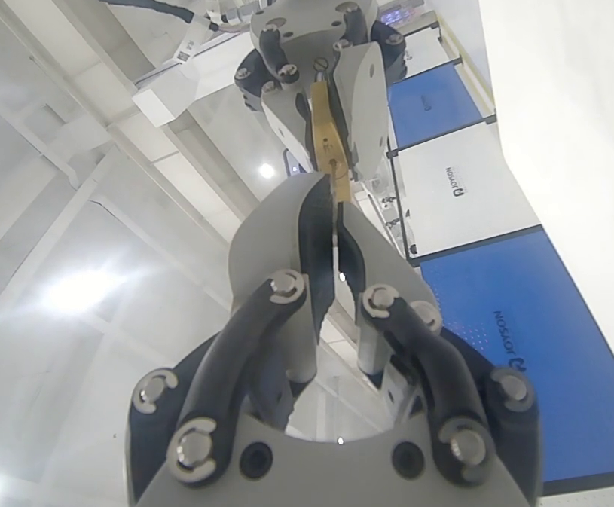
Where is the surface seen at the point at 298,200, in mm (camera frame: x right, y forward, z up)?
(-3, 114, 17)

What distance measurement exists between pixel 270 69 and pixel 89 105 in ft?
15.289

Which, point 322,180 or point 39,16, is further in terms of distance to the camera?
point 39,16

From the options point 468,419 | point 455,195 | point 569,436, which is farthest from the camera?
point 455,195

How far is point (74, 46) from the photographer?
3475mm

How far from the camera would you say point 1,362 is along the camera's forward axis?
292.9 cm

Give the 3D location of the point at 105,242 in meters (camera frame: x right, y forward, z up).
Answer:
(-1.964, 3.691, 0.109)

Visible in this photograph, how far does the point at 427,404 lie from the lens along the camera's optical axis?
7.1 centimetres

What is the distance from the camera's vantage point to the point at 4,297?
2.962m

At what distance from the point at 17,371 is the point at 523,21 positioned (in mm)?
3822

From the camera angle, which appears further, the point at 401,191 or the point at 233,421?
the point at 401,191

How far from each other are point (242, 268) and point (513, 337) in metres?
2.331

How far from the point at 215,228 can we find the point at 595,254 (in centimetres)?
492.4

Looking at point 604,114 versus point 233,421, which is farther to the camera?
point 604,114

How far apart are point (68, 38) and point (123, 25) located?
0.944 metres

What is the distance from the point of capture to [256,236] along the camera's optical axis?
10.9 centimetres

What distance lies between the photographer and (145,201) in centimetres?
411.6

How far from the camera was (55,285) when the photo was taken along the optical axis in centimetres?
328.1

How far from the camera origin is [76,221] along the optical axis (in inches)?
137.28

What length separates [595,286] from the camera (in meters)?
0.432

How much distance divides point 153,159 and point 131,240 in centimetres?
104.8

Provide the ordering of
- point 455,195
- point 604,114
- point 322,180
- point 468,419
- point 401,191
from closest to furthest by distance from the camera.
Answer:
point 468,419
point 322,180
point 604,114
point 455,195
point 401,191

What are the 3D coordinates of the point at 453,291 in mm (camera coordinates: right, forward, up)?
(979, 2377, -263)
